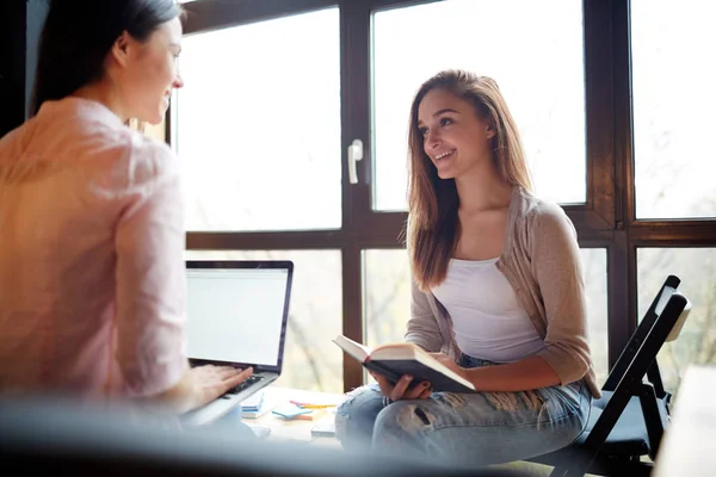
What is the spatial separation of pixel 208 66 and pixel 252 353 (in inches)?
54.6

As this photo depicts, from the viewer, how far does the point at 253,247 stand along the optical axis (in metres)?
2.23

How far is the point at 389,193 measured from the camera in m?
2.04

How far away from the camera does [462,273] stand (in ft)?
4.68

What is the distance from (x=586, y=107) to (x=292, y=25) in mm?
1160

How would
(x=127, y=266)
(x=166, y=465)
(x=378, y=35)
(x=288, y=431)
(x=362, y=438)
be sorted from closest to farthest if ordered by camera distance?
(x=166, y=465)
(x=127, y=266)
(x=362, y=438)
(x=288, y=431)
(x=378, y=35)

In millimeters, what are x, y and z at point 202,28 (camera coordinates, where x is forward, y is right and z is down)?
(2355, -643, -870)

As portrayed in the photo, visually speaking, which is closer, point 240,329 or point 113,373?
point 113,373

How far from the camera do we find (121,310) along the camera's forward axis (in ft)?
2.24

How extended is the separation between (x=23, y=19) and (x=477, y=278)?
1907mm

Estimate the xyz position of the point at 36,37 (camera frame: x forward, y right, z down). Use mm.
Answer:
(2143, -1208, -756)

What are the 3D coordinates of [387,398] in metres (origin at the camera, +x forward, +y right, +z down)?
(1.35, 0.07, 0.38)

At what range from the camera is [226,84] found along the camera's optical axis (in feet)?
7.79

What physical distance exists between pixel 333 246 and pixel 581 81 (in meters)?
0.98

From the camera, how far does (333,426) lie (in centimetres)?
160

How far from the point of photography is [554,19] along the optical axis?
1775mm

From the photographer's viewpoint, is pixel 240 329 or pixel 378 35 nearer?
pixel 240 329

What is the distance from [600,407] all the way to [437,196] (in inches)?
27.1

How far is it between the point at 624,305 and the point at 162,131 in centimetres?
193

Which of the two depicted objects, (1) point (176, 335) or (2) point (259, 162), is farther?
(2) point (259, 162)

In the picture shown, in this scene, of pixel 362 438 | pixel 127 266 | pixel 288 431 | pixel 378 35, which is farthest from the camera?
pixel 378 35

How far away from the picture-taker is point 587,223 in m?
1.69

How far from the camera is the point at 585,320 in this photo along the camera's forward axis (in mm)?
1239
